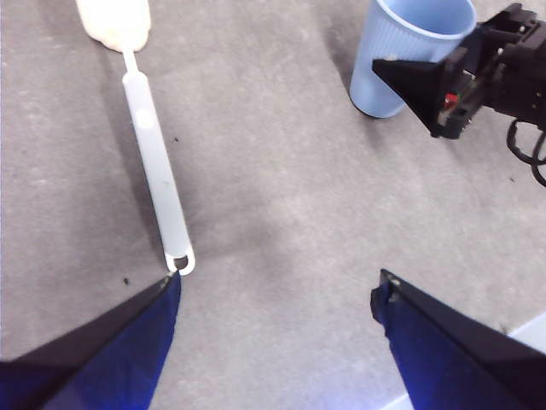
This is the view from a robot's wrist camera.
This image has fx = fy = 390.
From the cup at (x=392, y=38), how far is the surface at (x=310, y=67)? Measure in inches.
About 4.3in.
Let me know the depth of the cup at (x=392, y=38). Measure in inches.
About 11.8in.
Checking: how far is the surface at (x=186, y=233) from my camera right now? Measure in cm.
About 28.9cm.
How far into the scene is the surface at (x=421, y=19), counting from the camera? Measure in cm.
About 32.9cm.
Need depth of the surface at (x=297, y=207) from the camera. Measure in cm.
About 33.0cm.
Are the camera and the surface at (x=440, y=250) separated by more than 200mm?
Yes.
